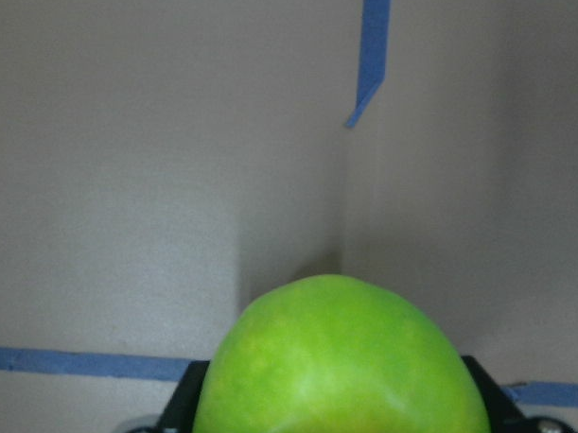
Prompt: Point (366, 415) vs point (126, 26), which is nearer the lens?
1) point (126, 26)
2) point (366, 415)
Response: 2

